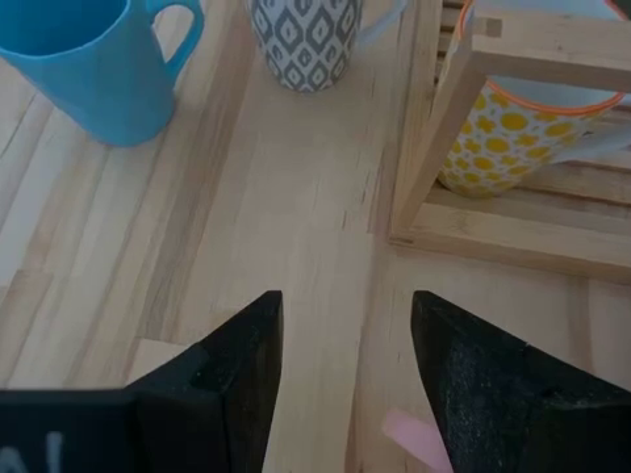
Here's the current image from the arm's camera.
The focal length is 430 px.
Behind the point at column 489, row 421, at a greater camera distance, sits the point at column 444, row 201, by 0.214 m.
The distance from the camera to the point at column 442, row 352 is 0.087 m.
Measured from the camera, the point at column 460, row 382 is 0.079 m away.
